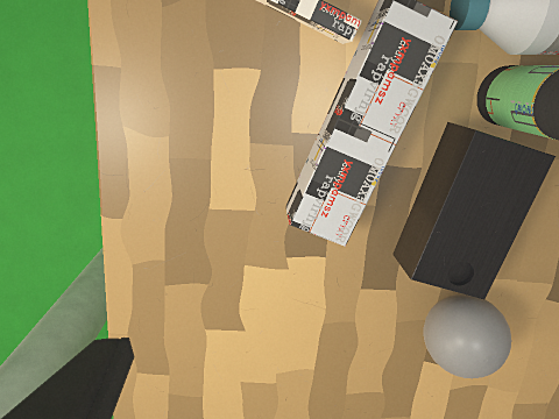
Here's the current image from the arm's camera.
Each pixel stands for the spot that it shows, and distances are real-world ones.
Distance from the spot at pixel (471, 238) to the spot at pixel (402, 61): 13.6 centimetres
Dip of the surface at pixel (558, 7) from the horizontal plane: 9 degrees
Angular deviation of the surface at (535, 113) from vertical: 0 degrees
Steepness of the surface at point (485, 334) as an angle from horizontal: 34 degrees
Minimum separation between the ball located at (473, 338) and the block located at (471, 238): 0.7 centimetres
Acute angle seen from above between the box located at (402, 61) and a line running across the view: 67 degrees
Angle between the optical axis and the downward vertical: 18 degrees
